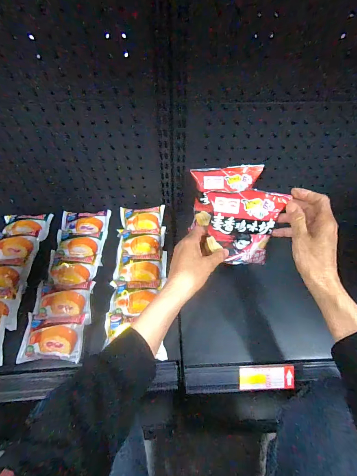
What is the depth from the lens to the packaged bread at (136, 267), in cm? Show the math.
Edge pixels: (112, 279), (166, 266)
True span across the line of sight ≈ 10.9 cm
Span in pixels = √((166 - 112)² + (279 - 266)²) = 56 px
Focal length ≈ 260 px
Distance from the camera = focal length · true span / span in pixels = 260 · 10.9 / 56 = 50.6 cm
